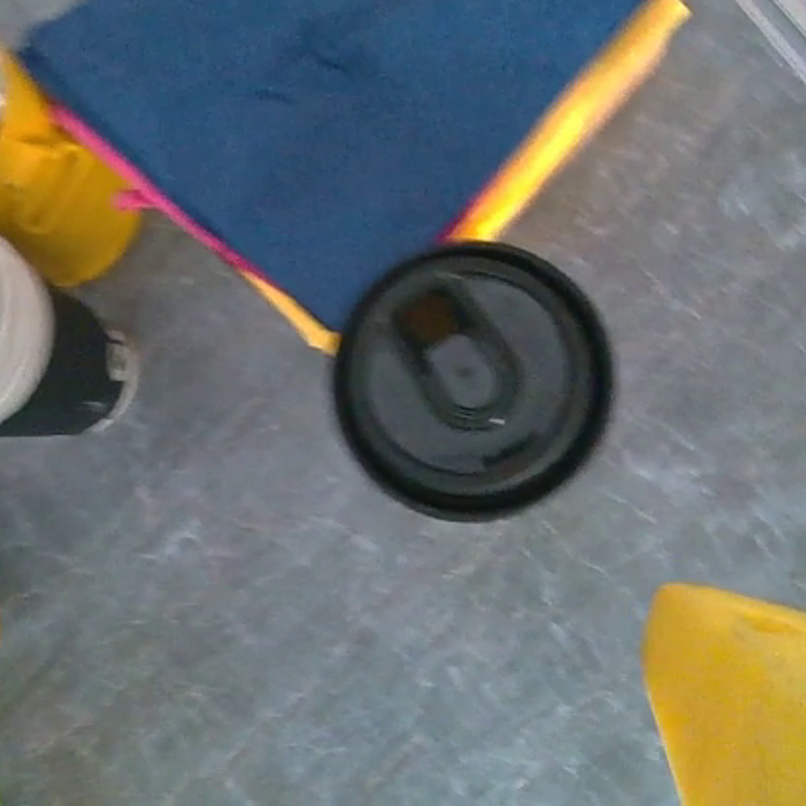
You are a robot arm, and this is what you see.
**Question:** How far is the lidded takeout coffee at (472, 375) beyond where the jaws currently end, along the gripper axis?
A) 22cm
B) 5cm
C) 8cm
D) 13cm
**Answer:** D

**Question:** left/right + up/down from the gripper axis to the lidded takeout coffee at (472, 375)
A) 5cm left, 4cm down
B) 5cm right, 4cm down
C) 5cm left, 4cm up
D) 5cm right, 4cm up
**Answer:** B

